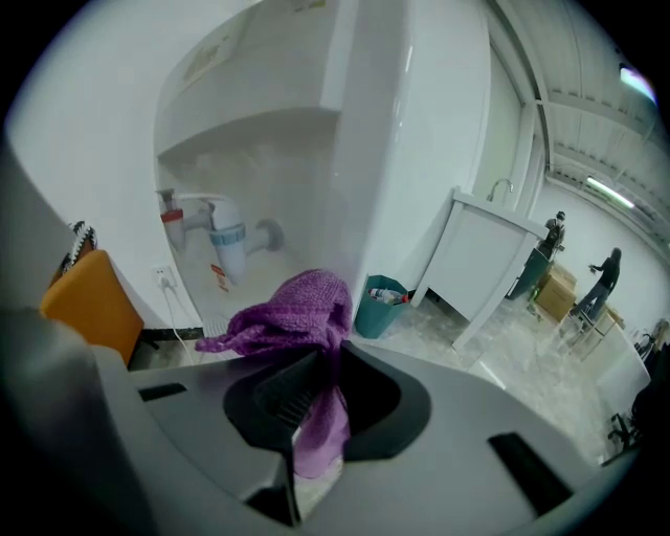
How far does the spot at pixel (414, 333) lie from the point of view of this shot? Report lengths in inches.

The camera is 33.9 in from the spot at pixel (414, 333).

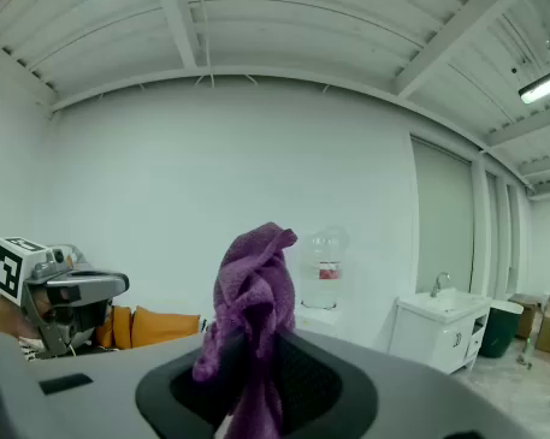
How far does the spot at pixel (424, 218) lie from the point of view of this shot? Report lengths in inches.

The camera is 66.5 in from the spot at pixel (424, 218).

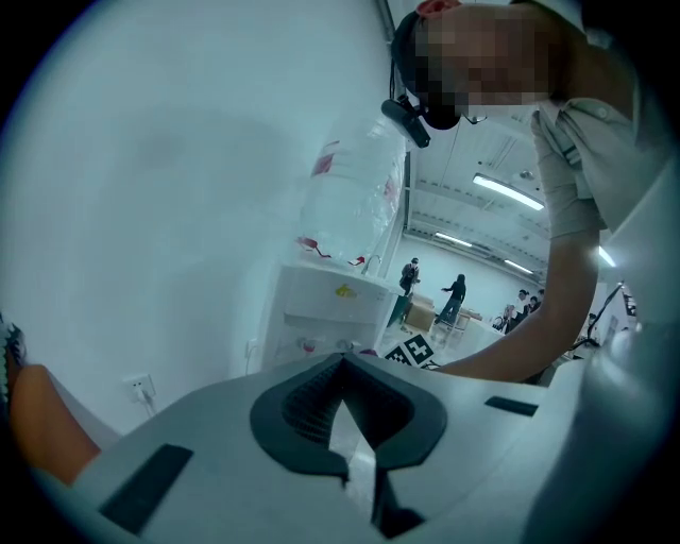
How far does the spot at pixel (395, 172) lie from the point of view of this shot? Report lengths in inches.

The camera is 15.7 in from the spot at pixel (395, 172).

